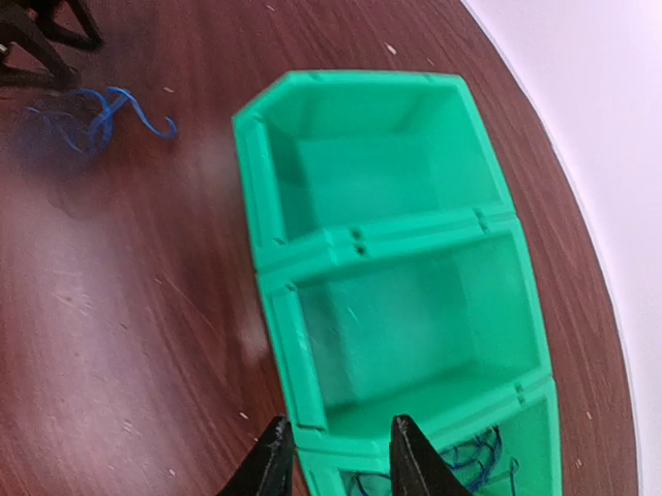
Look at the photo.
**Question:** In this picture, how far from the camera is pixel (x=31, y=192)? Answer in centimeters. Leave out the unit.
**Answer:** 22.3

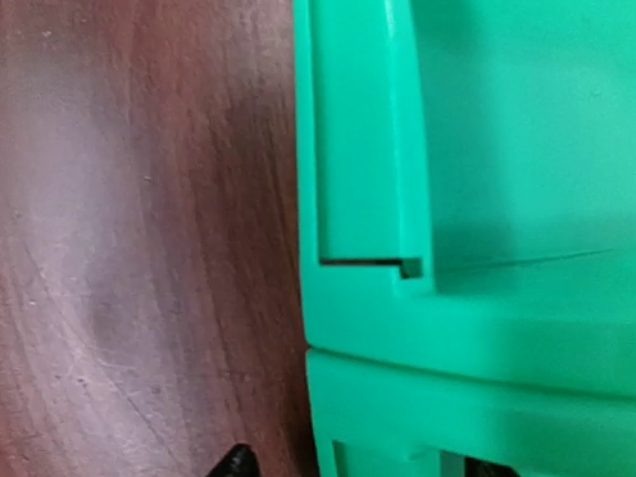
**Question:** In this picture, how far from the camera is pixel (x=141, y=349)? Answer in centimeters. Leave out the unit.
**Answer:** 11.2

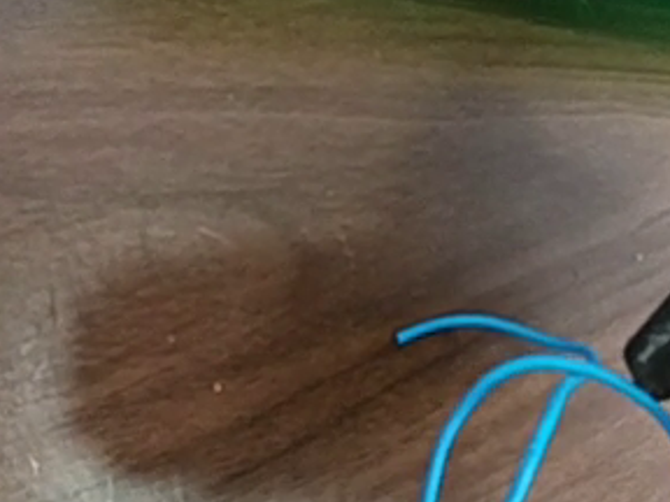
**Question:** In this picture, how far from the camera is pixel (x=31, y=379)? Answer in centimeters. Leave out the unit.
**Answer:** 11.6

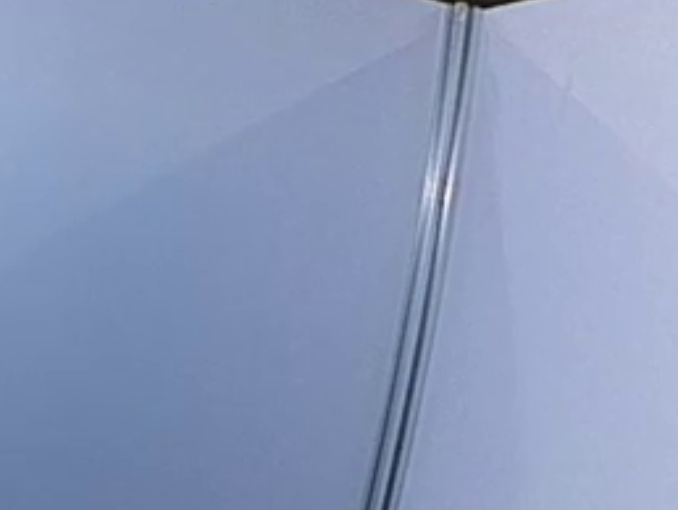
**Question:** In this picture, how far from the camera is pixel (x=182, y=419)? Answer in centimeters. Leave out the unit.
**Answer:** 89.7

